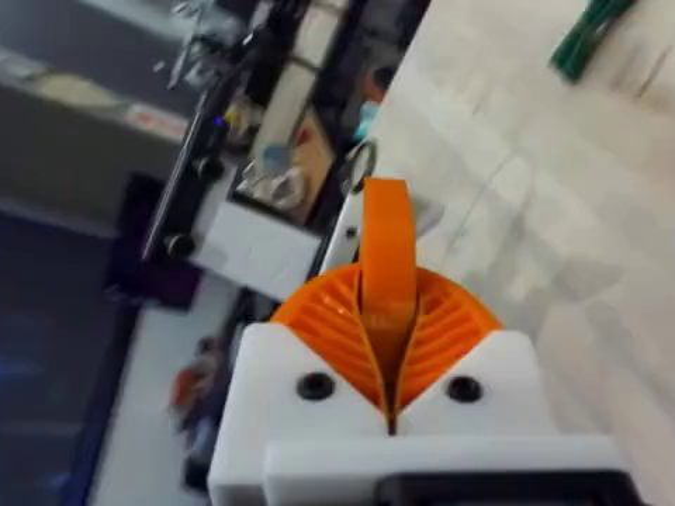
Which has the larger distance to the camera, the spot at pixel (21, 101) or the spot at pixel (165, 31)? Reply in plain English.
My answer is the spot at pixel (165, 31).

Which sits further from the lens, the spot at pixel (148, 316) or the spot at pixel (582, 189)? Reply in plain English.
I'd go with the spot at pixel (148, 316).

need distance the spot at pixel (106, 367) to the spot at pixel (182, 40)
(Unit: feet) Reply in plain English.
Close to 10.4 feet.

